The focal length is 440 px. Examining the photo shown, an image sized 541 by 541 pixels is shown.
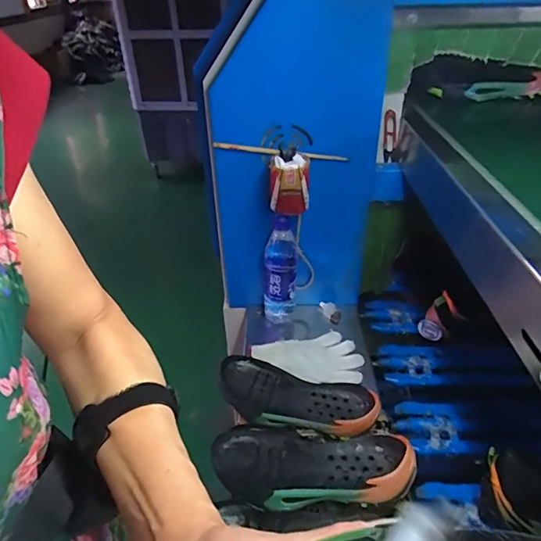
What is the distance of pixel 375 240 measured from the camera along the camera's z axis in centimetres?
93.9

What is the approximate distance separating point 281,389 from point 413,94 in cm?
62.3

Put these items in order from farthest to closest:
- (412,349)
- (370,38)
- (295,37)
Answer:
(412,349) → (295,37) → (370,38)

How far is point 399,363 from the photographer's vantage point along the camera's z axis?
0.831 metres

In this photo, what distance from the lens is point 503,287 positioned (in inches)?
16.89

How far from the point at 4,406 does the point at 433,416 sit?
682mm

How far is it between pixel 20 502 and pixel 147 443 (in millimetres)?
77

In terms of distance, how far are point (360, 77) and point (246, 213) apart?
0.319 m

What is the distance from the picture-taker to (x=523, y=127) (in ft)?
2.904

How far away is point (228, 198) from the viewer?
0.832m

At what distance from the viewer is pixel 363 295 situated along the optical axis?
985 millimetres

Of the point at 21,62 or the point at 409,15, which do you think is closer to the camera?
the point at 21,62

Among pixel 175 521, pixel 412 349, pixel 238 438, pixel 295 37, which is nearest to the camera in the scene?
pixel 175 521

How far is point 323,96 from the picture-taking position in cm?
79.8

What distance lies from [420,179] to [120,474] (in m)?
0.563

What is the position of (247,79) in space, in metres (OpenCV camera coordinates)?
(-0.046, -0.381, 0.871)

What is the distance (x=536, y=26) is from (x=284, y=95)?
422 mm

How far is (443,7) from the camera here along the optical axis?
0.642 m

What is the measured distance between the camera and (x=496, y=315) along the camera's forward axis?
16.94 inches

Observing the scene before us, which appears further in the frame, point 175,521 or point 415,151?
point 415,151

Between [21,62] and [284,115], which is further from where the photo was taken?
[284,115]

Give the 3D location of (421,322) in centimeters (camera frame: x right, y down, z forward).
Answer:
(30.4, 10.4, 87.9)

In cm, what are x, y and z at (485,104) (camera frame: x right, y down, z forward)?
(42.4, -32.8, 86.4)
